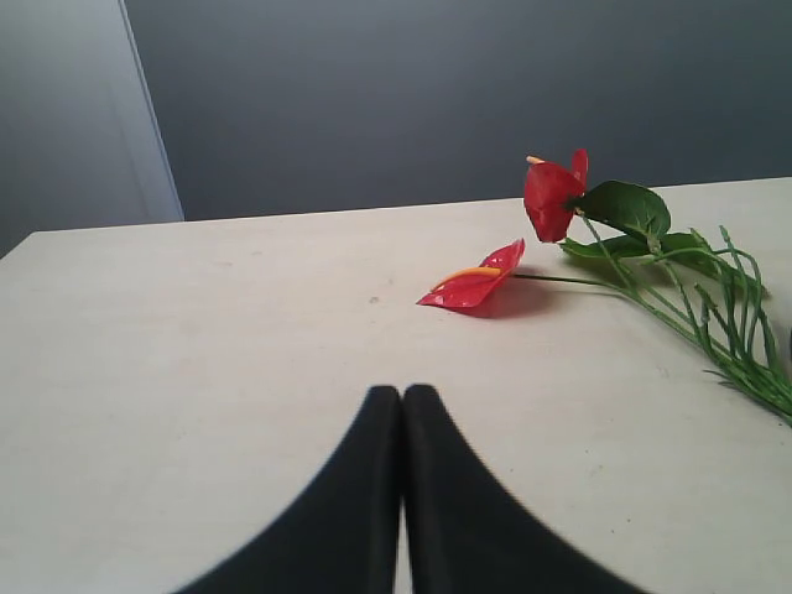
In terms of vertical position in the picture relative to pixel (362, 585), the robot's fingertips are further up.
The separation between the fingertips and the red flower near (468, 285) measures 39.9 centimeters.
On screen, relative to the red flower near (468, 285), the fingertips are lower.
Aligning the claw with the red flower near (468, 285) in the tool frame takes 6.1 centimeters right and 12.1 centimeters down.
